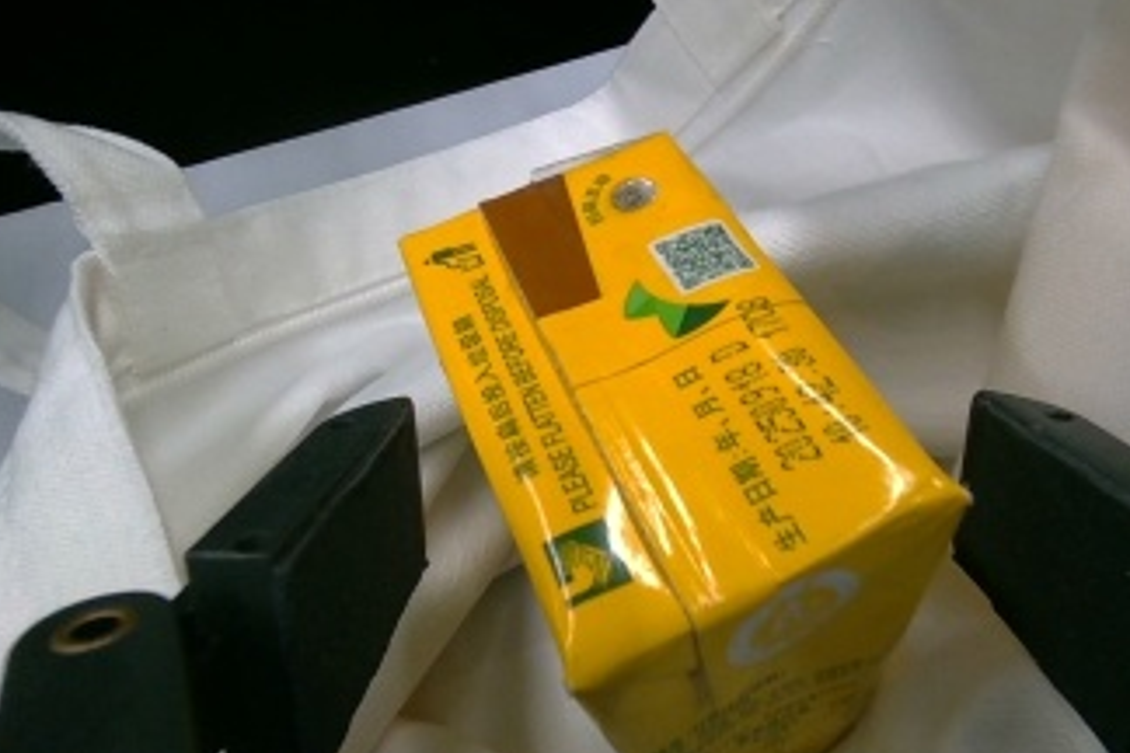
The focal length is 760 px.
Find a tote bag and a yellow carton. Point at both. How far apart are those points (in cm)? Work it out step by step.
Tote bag: pixel (1030, 155), depth ~ 13.9 cm
Yellow carton: pixel (727, 500), depth ~ 7.1 cm
Gap in the image plane ~ 8.4 cm
Depth gap = 13.9 - 7.1 = 6.8 cm
Distance = sqrt(gap in the image plane**2 + depth gap**2) = sqrt(8.4**2 + 6.8**2) = 10.8 cm
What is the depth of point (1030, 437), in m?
0.08
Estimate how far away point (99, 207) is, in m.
0.14
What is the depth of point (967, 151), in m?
0.18
